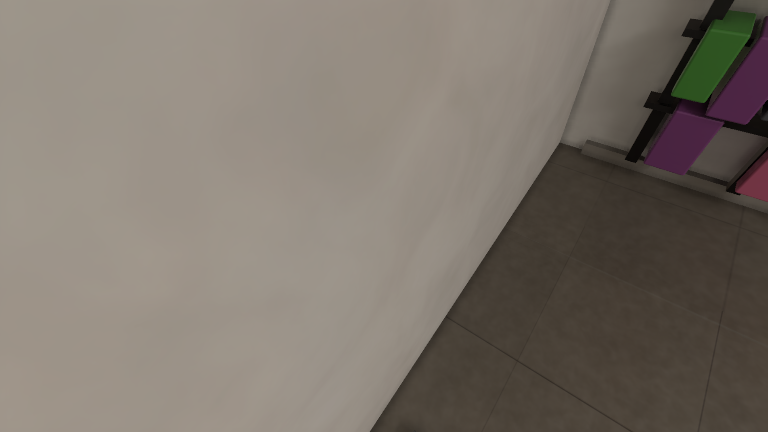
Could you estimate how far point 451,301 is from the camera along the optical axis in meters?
1.561

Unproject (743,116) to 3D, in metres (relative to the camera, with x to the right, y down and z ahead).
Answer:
(1.446, -0.400, 1.414)

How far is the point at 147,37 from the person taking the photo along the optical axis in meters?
0.249

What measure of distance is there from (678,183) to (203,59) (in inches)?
94.36

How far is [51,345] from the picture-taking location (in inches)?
11.19

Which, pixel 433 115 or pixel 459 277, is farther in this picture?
pixel 459 277

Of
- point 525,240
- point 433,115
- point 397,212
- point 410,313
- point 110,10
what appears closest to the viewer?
point 110,10

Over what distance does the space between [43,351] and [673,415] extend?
1.761m

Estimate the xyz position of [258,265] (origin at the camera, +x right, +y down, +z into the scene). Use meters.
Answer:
(-0.158, 0.062, 0.443)

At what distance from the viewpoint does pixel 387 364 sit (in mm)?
1138

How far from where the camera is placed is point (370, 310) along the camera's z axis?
2.683ft

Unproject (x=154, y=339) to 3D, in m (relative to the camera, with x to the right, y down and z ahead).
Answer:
(-0.237, 0.127, 0.363)

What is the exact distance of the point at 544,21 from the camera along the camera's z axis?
95.8cm

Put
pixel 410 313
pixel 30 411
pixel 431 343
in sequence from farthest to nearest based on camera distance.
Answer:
pixel 431 343 > pixel 410 313 > pixel 30 411

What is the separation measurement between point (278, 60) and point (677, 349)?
1799mm

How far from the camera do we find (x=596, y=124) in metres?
2.015

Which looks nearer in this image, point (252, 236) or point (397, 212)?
point (252, 236)

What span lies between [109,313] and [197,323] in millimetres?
101

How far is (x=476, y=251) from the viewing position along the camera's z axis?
60.70 inches

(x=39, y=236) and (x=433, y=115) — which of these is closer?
(x=39, y=236)

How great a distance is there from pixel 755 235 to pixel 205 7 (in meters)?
2.398

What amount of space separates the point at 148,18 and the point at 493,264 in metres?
1.688

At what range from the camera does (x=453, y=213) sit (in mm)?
1025
